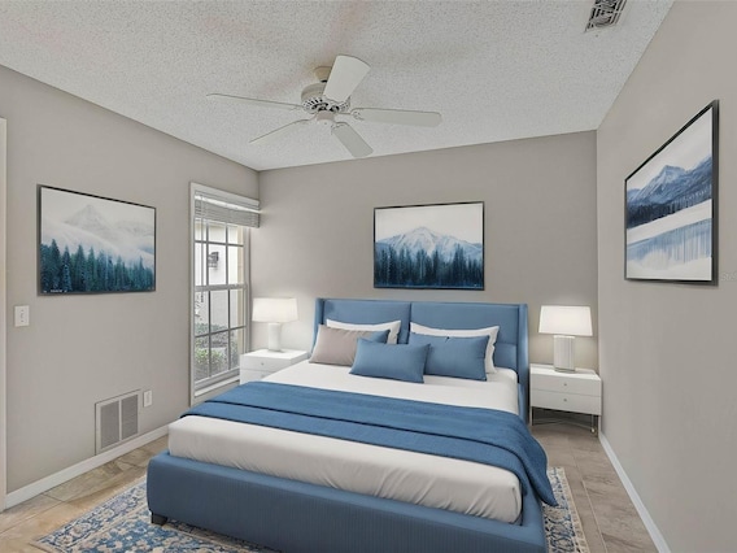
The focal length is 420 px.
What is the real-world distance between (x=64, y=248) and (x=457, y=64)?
271 centimetres

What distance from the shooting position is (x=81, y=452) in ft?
9.12

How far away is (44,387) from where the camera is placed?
100.0 inches

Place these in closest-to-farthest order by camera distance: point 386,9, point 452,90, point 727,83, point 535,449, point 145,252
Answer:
point 727,83 < point 386,9 < point 535,449 < point 452,90 < point 145,252

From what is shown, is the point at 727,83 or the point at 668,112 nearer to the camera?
the point at 727,83

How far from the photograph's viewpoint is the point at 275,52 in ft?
7.27

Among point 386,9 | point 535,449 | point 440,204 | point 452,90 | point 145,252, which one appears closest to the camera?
point 386,9

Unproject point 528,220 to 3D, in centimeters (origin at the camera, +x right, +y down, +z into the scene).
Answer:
(144, -51, 381)

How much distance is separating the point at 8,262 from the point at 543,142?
13.3 feet

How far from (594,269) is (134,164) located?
3.86m

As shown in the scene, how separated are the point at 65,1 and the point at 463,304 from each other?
11.1 ft

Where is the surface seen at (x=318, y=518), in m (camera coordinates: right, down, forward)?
(-0.23, 1.10, 1.88)

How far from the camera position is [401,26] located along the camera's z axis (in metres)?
2.02

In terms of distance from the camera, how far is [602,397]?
3.31 metres

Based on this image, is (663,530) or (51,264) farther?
(51,264)

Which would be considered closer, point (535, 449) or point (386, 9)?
point (386, 9)

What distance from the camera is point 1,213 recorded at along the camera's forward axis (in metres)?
2.27

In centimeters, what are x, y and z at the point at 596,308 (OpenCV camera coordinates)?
(194, 27, 364)

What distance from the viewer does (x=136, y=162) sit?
3196mm

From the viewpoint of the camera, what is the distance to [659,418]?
2.11 metres

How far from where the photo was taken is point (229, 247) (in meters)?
4.51

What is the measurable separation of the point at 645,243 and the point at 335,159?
2.91 metres

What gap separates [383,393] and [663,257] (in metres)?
1.74
